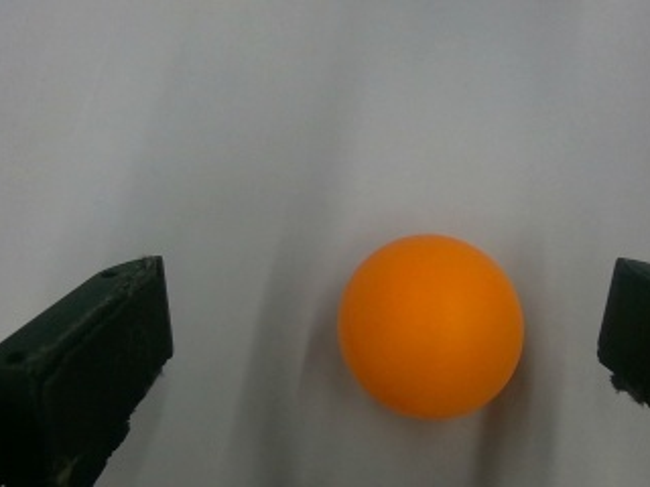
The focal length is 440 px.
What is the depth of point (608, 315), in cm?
8.5
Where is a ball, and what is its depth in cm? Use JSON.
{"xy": [431, 327], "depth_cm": 8.4}
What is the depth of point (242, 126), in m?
0.141
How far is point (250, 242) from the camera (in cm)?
13.2
